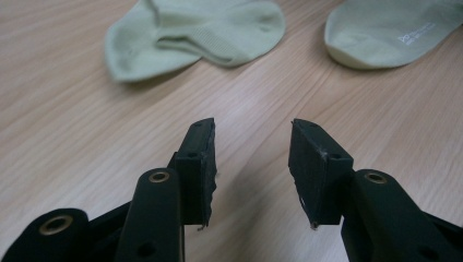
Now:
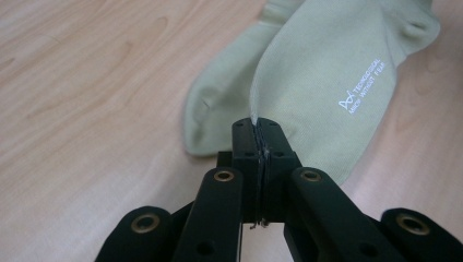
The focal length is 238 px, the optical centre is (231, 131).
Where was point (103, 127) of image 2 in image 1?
out of view
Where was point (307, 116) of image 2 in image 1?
out of view
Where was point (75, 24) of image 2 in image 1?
out of view
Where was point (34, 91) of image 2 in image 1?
out of view
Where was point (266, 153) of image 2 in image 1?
on the gripper
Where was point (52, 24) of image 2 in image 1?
out of view
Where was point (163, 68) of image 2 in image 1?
out of view
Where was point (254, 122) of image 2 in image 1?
moved
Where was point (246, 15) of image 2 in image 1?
out of view
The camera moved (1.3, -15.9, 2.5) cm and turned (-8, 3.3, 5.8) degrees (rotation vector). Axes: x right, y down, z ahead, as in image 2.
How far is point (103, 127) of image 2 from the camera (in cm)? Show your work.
Match in image 1: out of view, so can't triangulate
Estimated depth ≈ 17.5 cm
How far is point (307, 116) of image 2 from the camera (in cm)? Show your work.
Match in image 1: out of view, so can't triangulate
Estimated depth ≈ 12.1 cm
